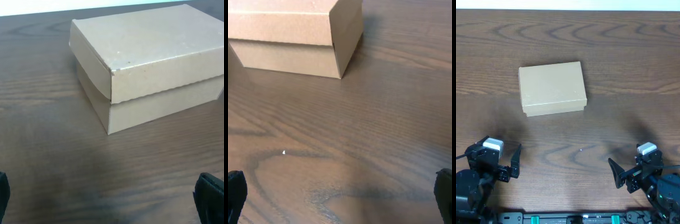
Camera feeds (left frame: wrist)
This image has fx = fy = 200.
Q: How far should the hand move laterally to line up with the box near column 161, row 59? Tell me briefly.
A: Probably 6.3 cm to the right.
Q: Along the direction of approach, how far does the box near column 161, row 59 lie ahead of the tips? Tell me briefly.
A: Something like 13.9 cm.
